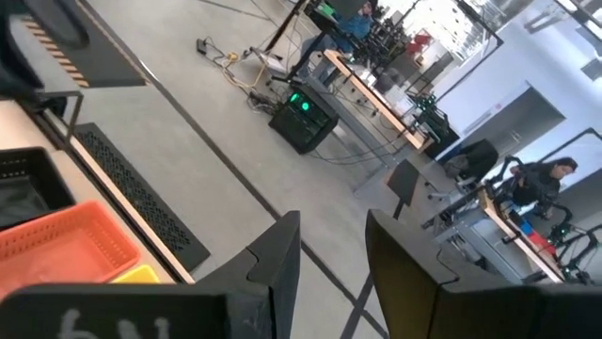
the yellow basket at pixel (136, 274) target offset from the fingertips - Left: 249 mm / down: 230 mm / forward: 248 mm
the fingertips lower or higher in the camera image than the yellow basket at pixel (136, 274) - Higher
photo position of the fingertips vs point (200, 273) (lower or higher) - Higher
